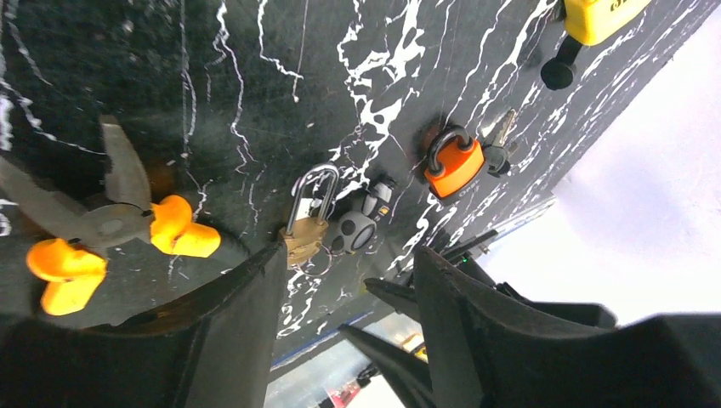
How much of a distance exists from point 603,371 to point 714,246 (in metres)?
0.68

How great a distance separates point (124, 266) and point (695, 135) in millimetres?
674

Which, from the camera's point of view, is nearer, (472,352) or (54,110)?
(472,352)

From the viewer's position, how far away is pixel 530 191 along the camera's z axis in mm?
532

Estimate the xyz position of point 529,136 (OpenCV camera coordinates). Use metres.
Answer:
(0.168, -0.068, 0.351)

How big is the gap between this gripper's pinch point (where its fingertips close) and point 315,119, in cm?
6.0

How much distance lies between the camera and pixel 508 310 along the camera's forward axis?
0.260ft

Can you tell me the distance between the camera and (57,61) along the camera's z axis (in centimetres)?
9.2

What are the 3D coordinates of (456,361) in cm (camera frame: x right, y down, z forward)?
(2.4, 3.7, 8.7)

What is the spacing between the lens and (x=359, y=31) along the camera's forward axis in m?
0.14

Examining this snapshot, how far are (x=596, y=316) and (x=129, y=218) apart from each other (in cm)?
19.0

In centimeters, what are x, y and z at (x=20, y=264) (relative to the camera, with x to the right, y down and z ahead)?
(-11.5, 2.0, 12.6)

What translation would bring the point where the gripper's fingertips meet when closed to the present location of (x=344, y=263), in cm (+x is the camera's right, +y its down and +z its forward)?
(-0.5, 2.9, 15.6)

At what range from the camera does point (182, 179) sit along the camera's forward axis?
0.466 ft

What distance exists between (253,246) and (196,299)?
12.0cm

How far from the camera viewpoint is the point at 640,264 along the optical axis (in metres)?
0.60

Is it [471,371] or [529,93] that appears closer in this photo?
[471,371]

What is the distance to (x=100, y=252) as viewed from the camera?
5.03 inches

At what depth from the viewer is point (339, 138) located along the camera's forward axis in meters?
0.18

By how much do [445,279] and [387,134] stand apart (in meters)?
0.12

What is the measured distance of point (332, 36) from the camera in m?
0.14

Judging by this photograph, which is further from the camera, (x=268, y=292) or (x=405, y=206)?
(x=405, y=206)

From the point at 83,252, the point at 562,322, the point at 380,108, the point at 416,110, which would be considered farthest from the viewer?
the point at 416,110

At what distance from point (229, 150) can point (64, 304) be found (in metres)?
0.08

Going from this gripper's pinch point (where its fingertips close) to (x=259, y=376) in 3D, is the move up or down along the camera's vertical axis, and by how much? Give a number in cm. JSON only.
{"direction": "down", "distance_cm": 3.3}

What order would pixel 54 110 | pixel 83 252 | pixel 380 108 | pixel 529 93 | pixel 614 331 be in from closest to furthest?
pixel 614 331 → pixel 54 110 → pixel 83 252 → pixel 380 108 → pixel 529 93

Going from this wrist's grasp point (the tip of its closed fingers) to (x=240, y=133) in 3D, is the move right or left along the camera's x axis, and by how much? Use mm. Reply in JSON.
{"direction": "left", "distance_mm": 42}
